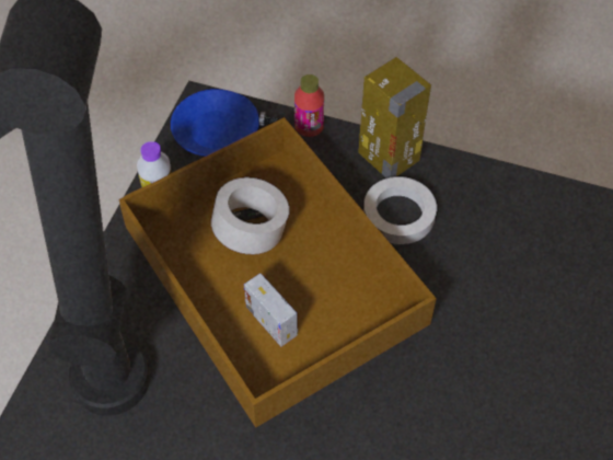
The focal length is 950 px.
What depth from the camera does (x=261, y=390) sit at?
1.346m

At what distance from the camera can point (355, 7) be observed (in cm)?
286.9

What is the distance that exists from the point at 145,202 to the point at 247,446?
418 mm

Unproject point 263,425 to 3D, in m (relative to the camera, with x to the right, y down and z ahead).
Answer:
(-0.060, 0.270, 1.319)

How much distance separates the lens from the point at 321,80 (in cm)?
270.0

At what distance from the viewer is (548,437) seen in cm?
131.3

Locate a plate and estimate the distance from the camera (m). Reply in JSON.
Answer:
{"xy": [212, 121], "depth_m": 1.626}

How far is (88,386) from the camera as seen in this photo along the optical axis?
51.69 inches

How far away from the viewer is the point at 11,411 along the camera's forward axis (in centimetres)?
132.8

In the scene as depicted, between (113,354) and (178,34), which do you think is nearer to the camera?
(113,354)

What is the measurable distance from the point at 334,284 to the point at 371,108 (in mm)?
277

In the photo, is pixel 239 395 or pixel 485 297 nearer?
pixel 239 395

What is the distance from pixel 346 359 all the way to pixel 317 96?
17.92 inches

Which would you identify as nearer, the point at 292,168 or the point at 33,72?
the point at 33,72

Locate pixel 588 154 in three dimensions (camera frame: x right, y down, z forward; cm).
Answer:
(74.4, -19.8, 254.8)

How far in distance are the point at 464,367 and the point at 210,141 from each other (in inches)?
22.29

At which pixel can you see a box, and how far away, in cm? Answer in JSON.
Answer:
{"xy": [393, 117], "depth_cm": 143.8}

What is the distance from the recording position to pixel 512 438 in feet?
4.304

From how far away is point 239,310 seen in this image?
1.418m
